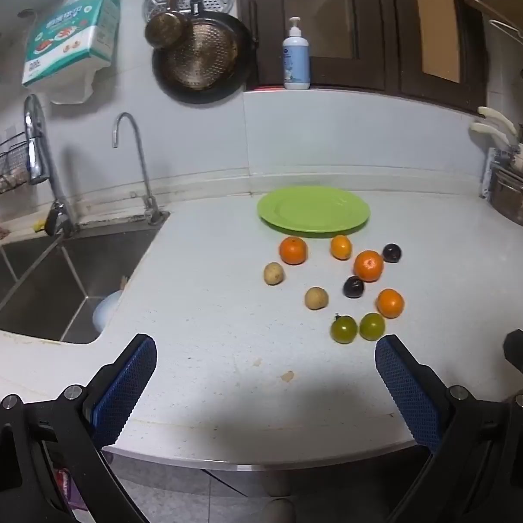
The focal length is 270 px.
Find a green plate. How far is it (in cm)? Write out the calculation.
Position in the image: (296, 208)
Opposite edges: (257, 209), (369, 209)
Span in pixels = 369 - 257 = 112 px
True span ≈ 21.7 cm
Depth = focal length * true span / span in pixels = 270 * 21.7 / 112 = 52.3 cm
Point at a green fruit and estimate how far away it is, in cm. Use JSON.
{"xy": [373, 321], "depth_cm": 25.0}
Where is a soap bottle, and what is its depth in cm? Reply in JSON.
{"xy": [296, 48], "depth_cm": 43.9}
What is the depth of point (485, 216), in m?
0.501
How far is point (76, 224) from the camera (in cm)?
58.0
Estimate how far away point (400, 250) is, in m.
0.357
